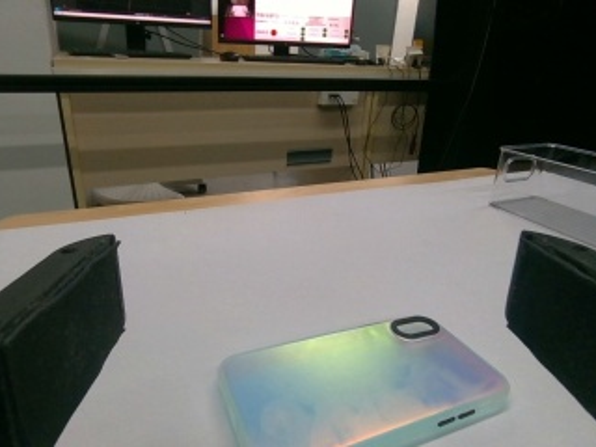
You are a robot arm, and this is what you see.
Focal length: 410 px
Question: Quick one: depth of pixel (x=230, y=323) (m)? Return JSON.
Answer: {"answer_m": 0.270}

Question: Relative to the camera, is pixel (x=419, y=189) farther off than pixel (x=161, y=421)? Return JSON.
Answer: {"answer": true}

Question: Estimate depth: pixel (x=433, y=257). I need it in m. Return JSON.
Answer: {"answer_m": 0.380}

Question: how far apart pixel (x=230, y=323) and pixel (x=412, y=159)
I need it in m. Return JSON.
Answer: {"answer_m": 1.780}

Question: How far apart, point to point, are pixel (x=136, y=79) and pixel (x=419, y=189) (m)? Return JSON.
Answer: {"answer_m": 0.805}

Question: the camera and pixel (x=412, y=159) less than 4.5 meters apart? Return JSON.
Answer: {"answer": true}

